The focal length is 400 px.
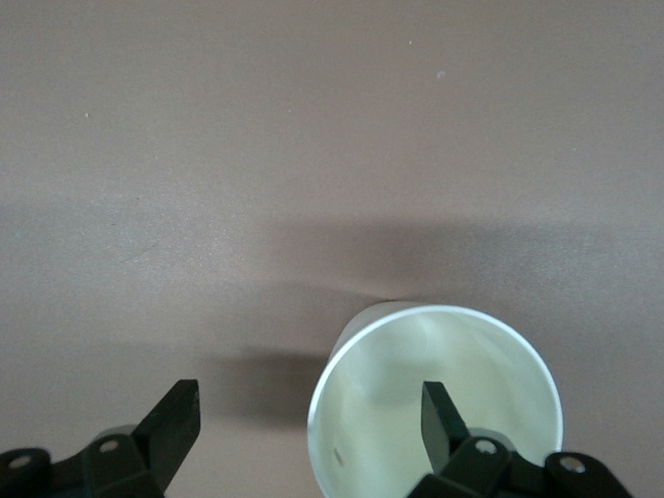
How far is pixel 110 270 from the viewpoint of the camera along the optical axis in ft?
0.646

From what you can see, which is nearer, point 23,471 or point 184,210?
point 23,471

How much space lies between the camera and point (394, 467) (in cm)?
16.5

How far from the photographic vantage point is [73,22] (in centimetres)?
19.5

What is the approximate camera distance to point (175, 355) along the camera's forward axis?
0.199 metres

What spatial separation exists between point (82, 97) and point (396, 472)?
8.87 inches

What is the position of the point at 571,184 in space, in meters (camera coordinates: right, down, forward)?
(0.122, -0.036, 0.207)

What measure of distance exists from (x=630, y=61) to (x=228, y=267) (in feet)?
0.762

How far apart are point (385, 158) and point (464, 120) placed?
0.045 metres

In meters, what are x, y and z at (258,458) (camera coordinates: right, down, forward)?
(-0.038, 0.103, 0.201)

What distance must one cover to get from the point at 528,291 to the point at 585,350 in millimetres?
44

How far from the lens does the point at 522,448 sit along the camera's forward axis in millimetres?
141

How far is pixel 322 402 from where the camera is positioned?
14.0cm

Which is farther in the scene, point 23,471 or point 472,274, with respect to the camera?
point 472,274

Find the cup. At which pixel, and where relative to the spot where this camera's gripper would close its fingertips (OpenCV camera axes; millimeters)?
(389,405), offset (38, 14, 37)

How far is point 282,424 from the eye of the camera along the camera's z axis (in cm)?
20.1

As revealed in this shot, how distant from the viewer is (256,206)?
20.0 centimetres
